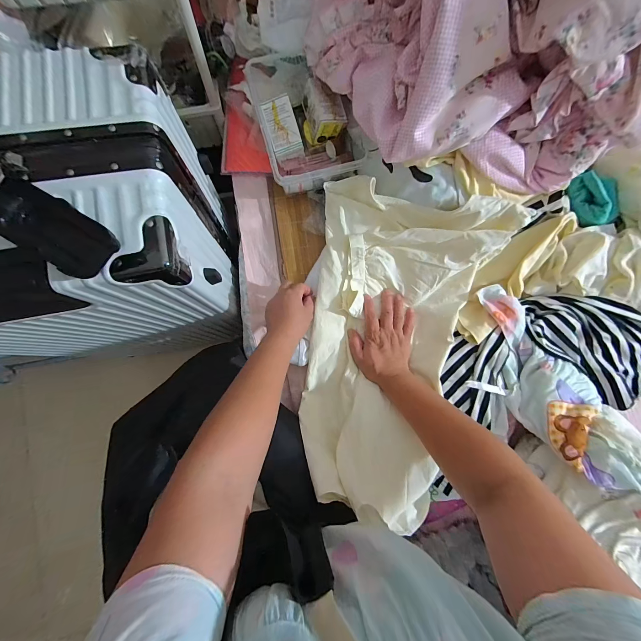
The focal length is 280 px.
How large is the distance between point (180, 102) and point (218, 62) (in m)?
0.10

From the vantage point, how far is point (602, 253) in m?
0.43

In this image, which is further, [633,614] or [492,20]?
[492,20]

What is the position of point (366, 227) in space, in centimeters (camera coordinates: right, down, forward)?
(8.0, -16.1, 48.5)

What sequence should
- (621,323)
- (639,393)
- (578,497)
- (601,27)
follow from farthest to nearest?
1. (639,393)
2. (621,323)
3. (578,497)
4. (601,27)

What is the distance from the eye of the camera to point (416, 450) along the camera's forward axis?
0.43 metres

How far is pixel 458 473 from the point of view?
13.13 inches

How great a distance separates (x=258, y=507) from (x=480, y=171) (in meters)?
0.55

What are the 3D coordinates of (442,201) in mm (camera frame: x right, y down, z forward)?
(189, -184, 433)

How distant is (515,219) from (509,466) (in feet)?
1.06

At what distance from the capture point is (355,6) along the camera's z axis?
35.5 centimetres

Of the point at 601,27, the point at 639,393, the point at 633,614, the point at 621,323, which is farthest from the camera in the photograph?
the point at 639,393

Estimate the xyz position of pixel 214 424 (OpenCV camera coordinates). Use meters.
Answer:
(-0.109, 0.107, 0.288)

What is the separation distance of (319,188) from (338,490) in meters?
0.49

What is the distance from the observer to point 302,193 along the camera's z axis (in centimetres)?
53.7

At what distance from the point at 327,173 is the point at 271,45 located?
209mm

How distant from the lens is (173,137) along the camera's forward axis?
0.34 metres

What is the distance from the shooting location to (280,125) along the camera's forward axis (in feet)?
1.50

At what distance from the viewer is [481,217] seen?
1.322 ft

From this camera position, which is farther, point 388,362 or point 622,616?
point 388,362

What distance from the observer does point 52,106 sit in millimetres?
294

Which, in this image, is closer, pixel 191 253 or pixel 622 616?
pixel 622 616

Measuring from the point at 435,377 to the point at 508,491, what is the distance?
0.19 m
